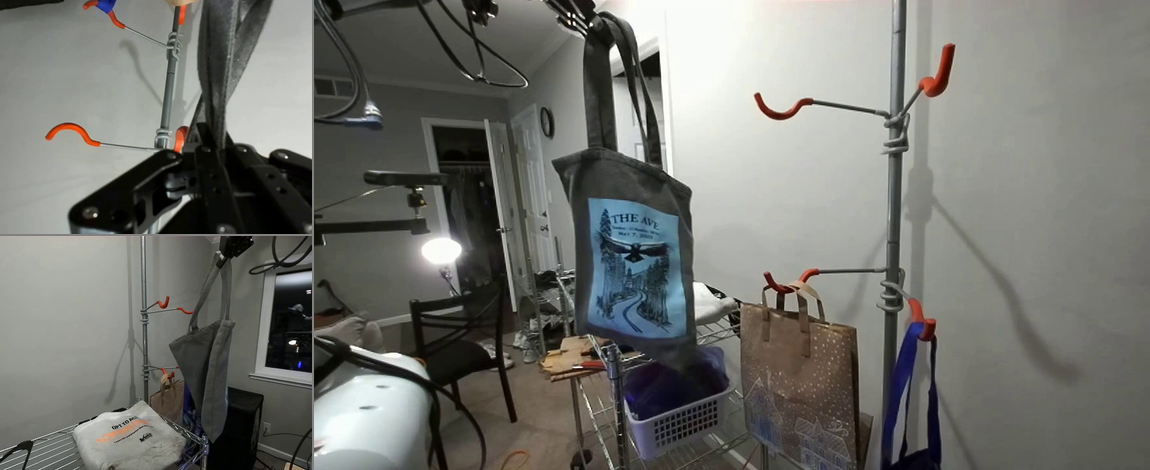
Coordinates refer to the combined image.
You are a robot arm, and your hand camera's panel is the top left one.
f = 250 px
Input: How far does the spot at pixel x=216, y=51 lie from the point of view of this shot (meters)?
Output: 0.135
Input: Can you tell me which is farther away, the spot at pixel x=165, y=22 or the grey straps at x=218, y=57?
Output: spot at pixel x=165, y=22
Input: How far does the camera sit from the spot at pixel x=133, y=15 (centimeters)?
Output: 121.9
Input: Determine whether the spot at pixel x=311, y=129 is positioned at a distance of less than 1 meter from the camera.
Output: yes
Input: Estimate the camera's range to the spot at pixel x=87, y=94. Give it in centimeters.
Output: 112.5
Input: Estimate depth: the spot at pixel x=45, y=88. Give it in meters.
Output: 1.228
